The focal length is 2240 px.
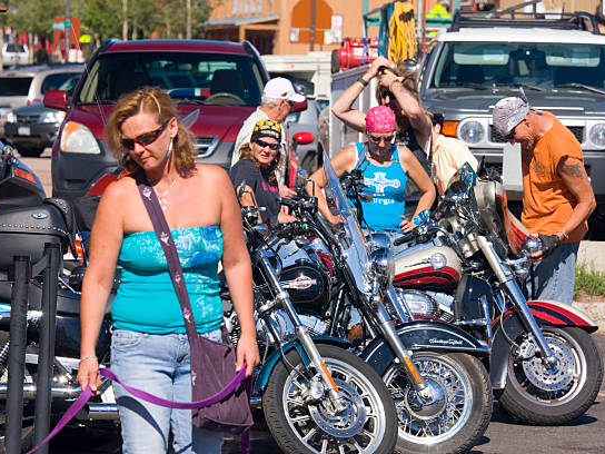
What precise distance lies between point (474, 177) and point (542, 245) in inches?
24.5

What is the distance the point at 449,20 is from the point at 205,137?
49.2 feet

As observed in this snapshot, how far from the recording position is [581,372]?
12114mm

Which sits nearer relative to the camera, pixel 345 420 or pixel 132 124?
pixel 132 124

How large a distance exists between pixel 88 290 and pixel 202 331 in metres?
0.42

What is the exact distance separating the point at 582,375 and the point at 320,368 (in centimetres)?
272

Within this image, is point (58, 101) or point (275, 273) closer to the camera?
point (275, 273)

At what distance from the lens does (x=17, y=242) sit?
9.96 metres

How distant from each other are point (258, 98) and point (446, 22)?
46.9 ft

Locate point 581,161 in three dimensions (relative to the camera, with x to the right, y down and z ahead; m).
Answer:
(1.61, -0.38, 12.96)

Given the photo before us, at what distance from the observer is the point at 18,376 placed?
839 centimetres

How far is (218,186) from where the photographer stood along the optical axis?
780cm

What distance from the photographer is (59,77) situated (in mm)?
52093

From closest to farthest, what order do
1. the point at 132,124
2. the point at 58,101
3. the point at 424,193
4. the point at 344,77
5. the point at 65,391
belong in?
the point at 132,124 → the point at 65,391 → the point at 424,193 → the point at 58,101 → the point at 344,77

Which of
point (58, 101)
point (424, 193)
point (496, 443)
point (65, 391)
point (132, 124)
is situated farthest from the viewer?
point (58, 101)

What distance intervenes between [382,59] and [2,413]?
289 inches

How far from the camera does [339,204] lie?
34.9ft

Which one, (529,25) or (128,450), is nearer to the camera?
(128,450)

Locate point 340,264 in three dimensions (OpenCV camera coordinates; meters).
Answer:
(0.18, 0.18, 10.73)

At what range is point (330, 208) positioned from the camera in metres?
10.9

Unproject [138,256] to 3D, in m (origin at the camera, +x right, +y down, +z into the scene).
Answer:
(-0.55, 0.10, 7.54)

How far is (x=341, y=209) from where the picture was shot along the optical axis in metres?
10.7

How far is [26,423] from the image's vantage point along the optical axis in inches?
407
